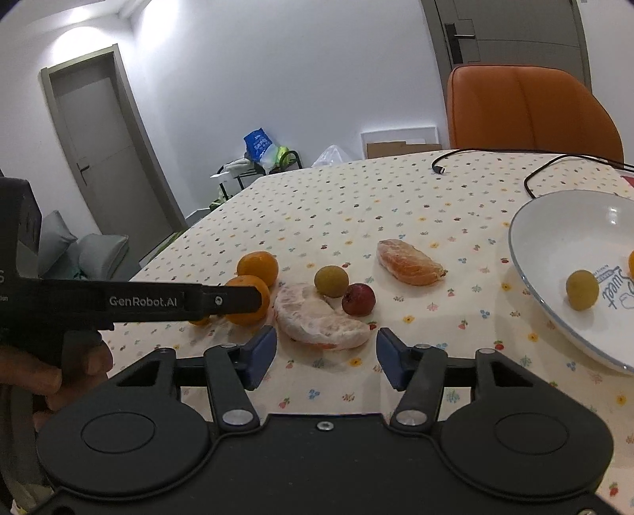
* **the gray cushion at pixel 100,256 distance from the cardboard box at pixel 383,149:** 169.4 cm
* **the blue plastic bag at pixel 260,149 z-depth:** 174.8 cm
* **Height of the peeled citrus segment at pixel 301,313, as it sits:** 1.9 cm
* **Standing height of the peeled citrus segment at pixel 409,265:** 1.9 cm
